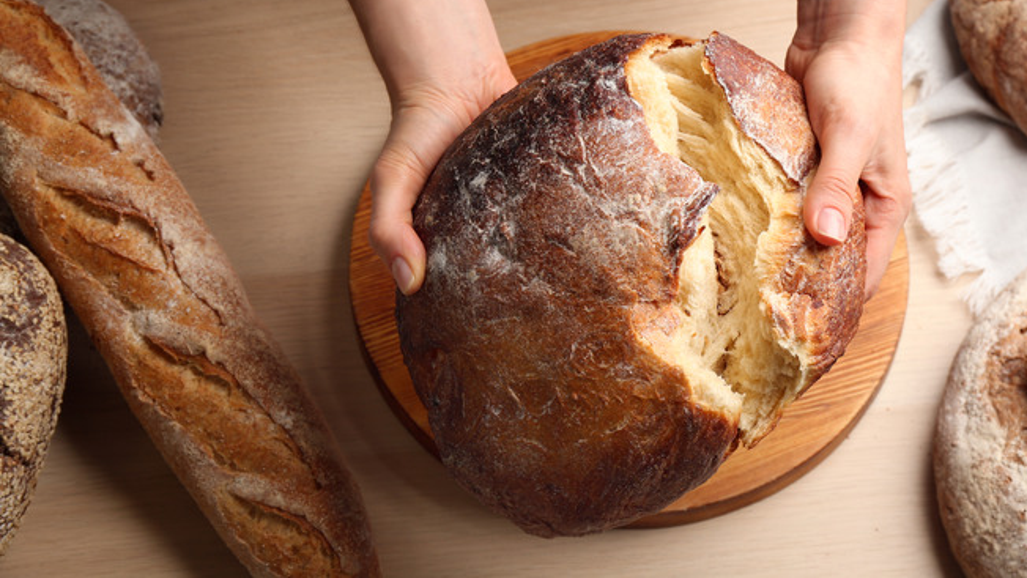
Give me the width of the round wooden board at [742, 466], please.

0.30 meters

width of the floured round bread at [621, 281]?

0.25 meters

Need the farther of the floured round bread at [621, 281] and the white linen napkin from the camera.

the white linen napkin

